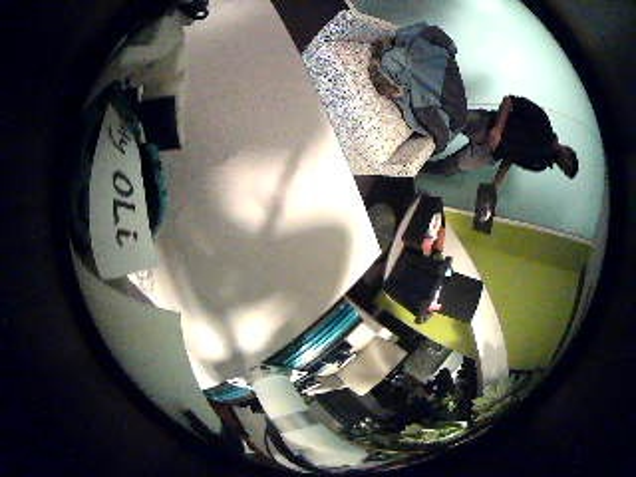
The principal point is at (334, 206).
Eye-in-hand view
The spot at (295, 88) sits 129 millimeters from the camera.
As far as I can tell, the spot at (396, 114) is 727 millimeters from the camera.
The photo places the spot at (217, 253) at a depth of 110 millimeters.
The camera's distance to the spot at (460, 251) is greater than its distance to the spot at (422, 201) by 358 millimeters.
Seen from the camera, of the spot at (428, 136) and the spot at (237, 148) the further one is the spot at (428, 136).
